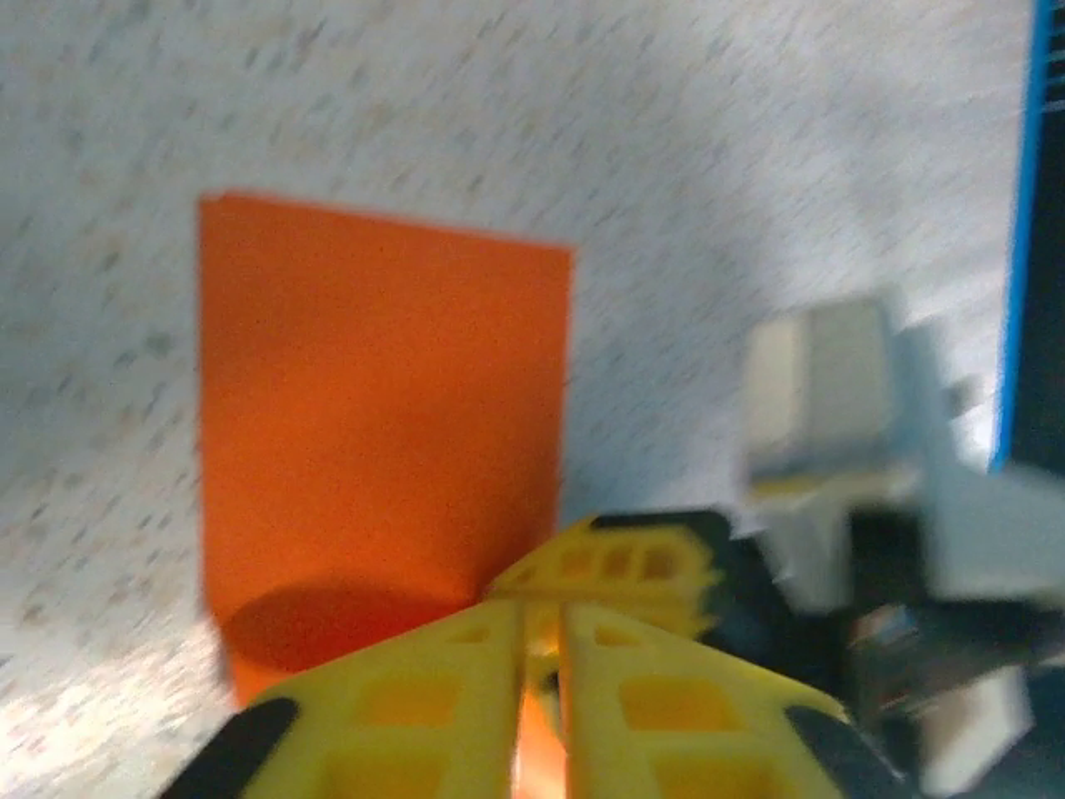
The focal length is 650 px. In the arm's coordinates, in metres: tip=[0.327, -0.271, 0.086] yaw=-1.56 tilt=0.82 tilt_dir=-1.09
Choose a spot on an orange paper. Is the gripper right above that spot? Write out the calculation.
Orange paper: pixel (366, 400)
Going straight down, the gripper lands at: (319, 519)
Error right in the image ≈ 0.012 m
Error up in the image ≈ 0.026 m
Image right, in the arm's axes = (cos(yaw), sin(yaw)) = (cos(-1.56), sin(-1.56)) = (0.011, -1.000)
Image up, in the arm's axes = (-sin(yaw), cos(yaw)) = (1.000, 0.011)
Move = error right × image right + error up × image up = 0.012 × (0.011, -1.000) + 0.026 × (1.000, 0.011) = (0.026, -0.012) m
Goal = tip + move = (0.327, -0.271) + (0.026, -0.012) = (0.353, -0.283) m
Length of the move = √(0.026² + (-0.012)²) = 0.029 m
Lined up (within 0.02 m)? 0.029 ≥ 0.02, so no
